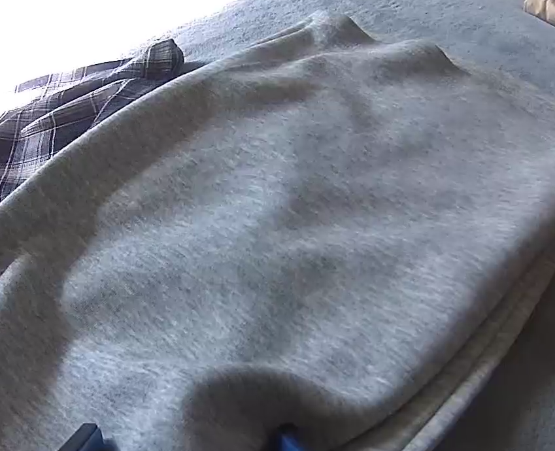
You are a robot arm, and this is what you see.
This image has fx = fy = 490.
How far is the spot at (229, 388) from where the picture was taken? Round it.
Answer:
13 cm
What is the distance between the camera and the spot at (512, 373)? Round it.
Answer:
18 cm
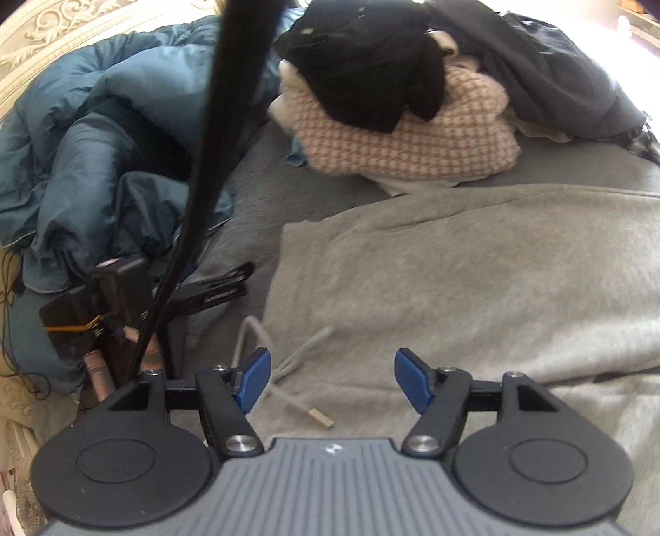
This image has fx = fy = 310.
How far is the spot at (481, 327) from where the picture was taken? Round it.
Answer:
22 cm
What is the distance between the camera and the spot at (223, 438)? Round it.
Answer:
6 cm
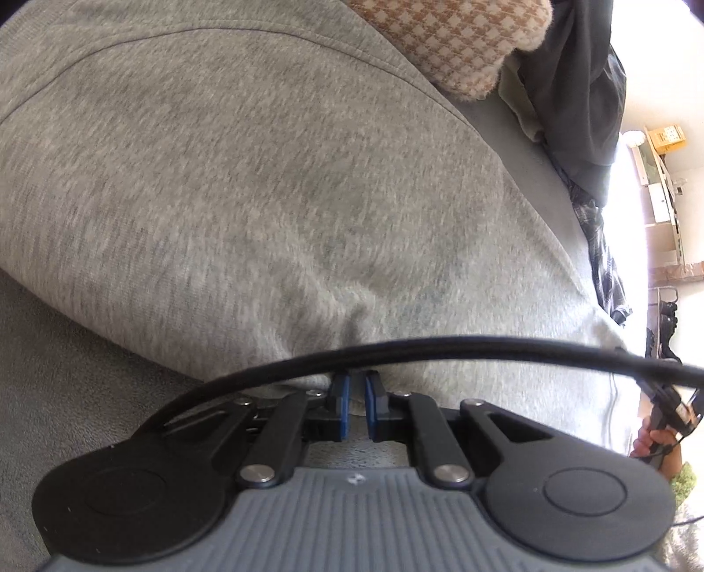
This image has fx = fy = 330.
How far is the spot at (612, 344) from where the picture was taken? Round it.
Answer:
33 cm
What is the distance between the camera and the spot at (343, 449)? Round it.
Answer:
14 cm
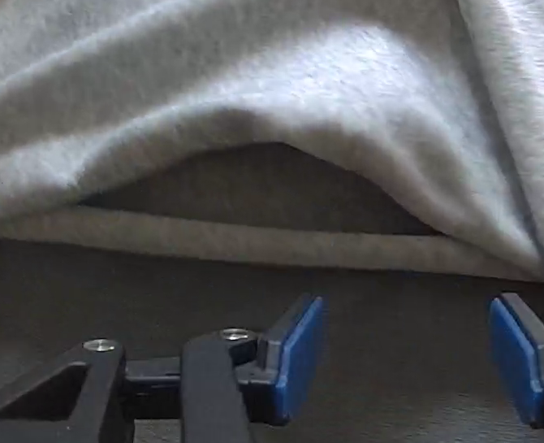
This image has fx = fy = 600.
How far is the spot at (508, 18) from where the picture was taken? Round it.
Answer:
23 cm
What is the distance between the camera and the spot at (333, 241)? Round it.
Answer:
22 cm
